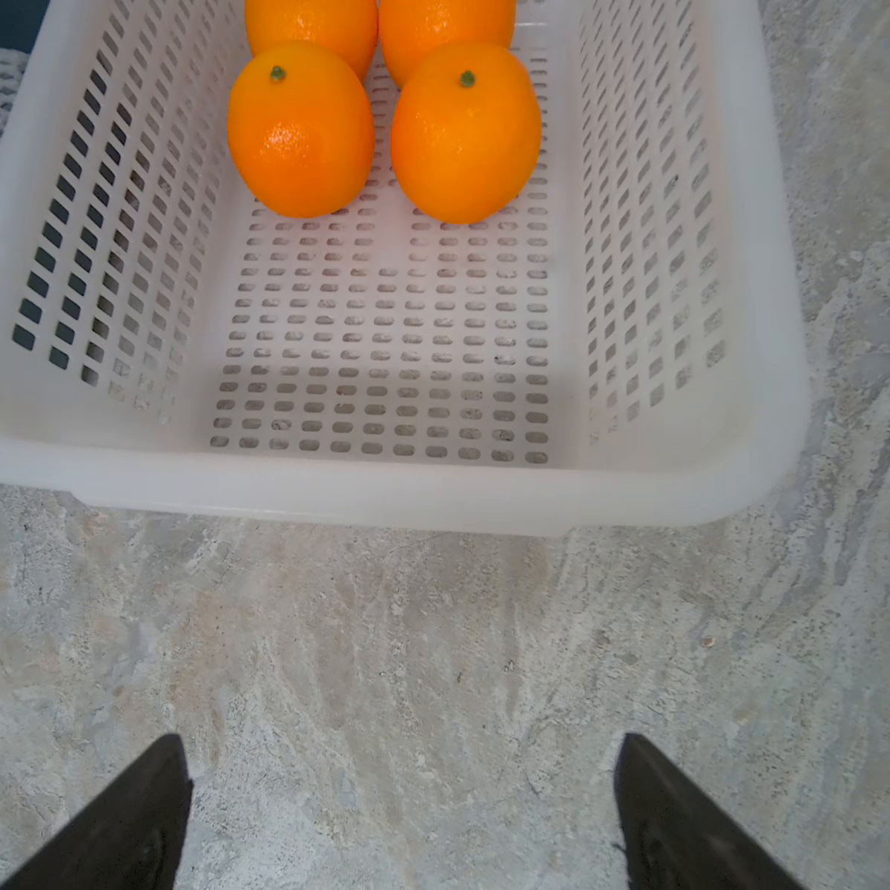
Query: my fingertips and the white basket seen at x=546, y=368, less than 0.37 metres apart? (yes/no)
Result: yes
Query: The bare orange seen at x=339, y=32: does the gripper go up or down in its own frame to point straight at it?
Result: up
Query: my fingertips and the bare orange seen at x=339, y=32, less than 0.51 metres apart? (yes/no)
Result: yes
